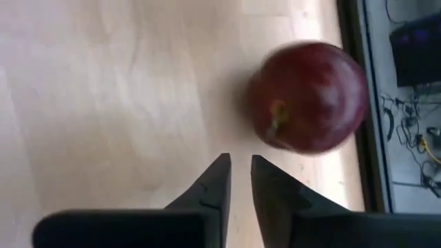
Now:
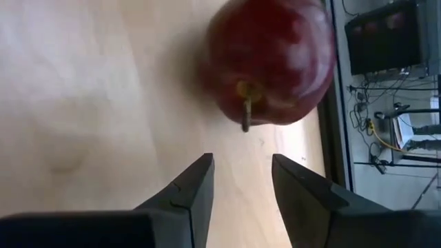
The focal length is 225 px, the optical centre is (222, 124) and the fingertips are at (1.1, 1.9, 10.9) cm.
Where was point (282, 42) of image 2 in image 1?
[316, 84]
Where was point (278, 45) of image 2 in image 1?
[312, 87]
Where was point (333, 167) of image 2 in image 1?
[371, 189]
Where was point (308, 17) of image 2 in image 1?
[336, 67]
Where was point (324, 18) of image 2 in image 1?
[350, 67]
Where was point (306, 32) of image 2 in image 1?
[335, 77]
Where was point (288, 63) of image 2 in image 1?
[320, 101]
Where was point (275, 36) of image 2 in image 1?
[310, 80]
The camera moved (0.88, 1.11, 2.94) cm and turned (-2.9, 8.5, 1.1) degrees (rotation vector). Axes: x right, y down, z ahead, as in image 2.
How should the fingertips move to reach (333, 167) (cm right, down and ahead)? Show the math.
Same point in image 1: (371, 189)
Lens distortion: small
Corrected for the turn = (371, 189) rotated by (2.9, -8.5, -1.1) degrees = (327, 170)
Parallax in x = 327 - 333 = -6 px, too small to triangulate
Estimated depth ≈ 21.6 cm
Right of the camera = (x - centre x) × depth / focal length = (333 - 222) × 21.6 / 225 = 10.7 cm
Down from the camera = (y - centre y) × depth / focal length = (167 - 124) × 21.6 / 225 = 4.1 cm
From the fingertips = (right, down, depth) - fingertips = (10.7, 4.1, 21.6) - (1.1, 1.9, 10.9) = (9.6, 2.2, 10.7) cm
Between the fingers? no
